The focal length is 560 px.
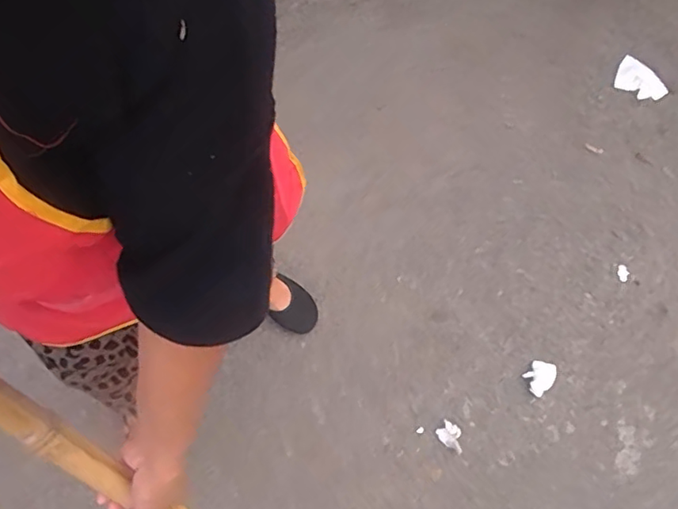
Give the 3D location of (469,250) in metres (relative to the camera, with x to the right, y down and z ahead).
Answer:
(0.312, -0.010, 1.341)

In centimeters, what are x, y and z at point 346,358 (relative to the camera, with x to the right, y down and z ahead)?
(1.7, 22.9, 123.3)

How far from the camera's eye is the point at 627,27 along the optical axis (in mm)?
1674

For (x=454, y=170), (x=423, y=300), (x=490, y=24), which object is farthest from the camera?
(x=490, y=24)

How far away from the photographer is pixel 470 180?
141.2 cm

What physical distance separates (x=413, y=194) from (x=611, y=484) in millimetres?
761

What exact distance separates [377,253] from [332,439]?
0.426 metres

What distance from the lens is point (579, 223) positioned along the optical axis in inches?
54.14

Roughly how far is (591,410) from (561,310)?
0.728ft

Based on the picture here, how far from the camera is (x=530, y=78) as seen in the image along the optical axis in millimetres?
1589

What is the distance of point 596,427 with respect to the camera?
1.186 m

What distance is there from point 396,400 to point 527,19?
1.194m

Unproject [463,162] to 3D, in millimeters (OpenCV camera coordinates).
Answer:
(319, -236, 1434)

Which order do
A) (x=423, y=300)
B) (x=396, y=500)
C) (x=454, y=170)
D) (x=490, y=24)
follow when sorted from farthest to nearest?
(x=490, y=24)
(x=454, y=170)
(x=423, y=300)
(x=396, y=500)

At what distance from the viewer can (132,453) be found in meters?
0.499

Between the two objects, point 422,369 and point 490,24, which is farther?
point 490,24

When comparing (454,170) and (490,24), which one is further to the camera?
(490,24)

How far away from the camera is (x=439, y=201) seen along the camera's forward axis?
1.389 metres

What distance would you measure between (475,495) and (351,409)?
0.997 ft

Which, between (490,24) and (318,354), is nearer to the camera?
(318,354)

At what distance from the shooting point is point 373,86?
1481 millimetres

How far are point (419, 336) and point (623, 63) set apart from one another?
1.042 meters

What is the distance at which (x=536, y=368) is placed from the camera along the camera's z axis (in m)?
1.212
